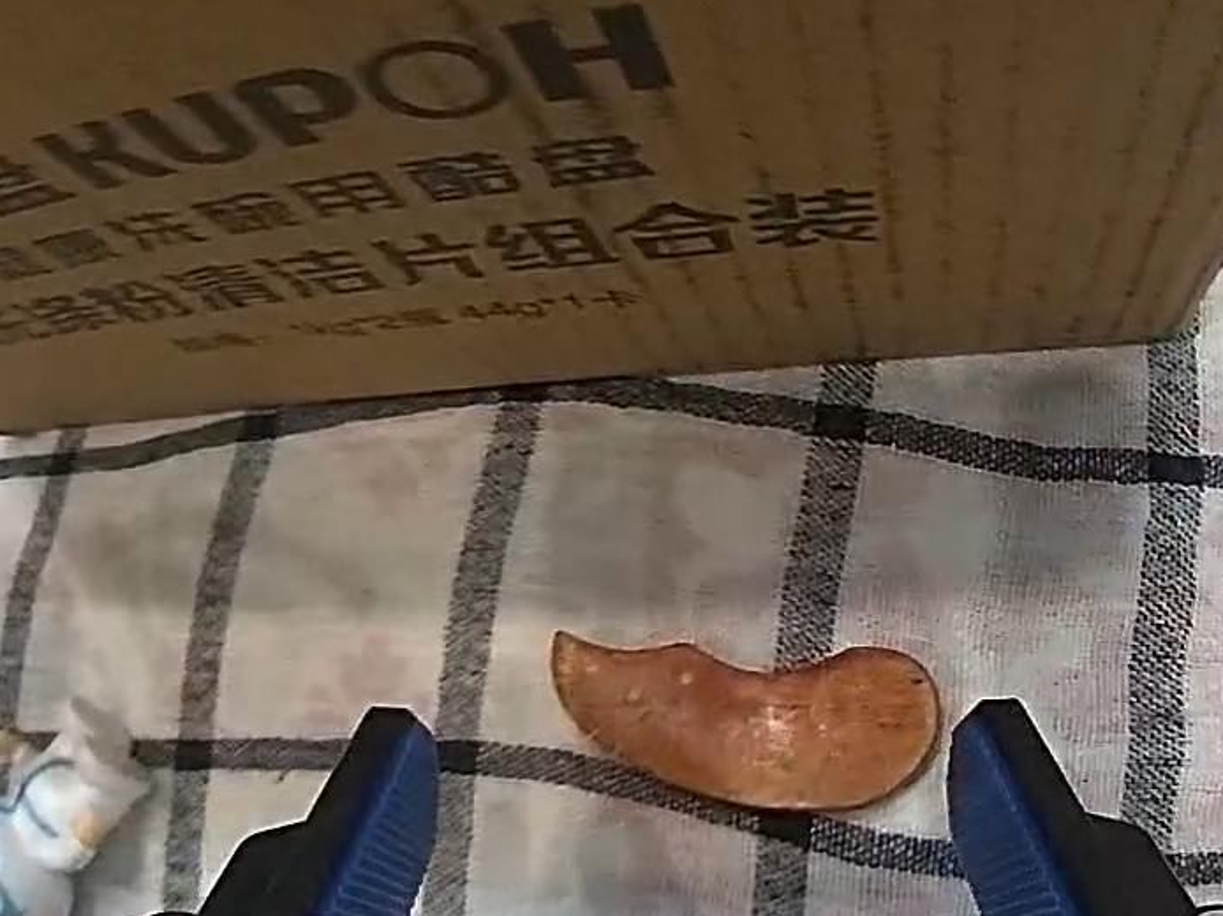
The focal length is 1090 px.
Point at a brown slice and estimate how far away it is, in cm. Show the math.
Location: (753, 724)
Edge pixels: (740, 808), (747, 669)
Apparent size = sqrt((747 - 740)**2 + (808 - 669)**2) = 139 px
Physical size ~ 1.9 cm
Depth = focal length * physical size / apparent size = 1090 * 1.9 / 139 = 14.9 cm
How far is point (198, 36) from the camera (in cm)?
8.0
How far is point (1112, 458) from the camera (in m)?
0.151
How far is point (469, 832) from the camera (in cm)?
15.6
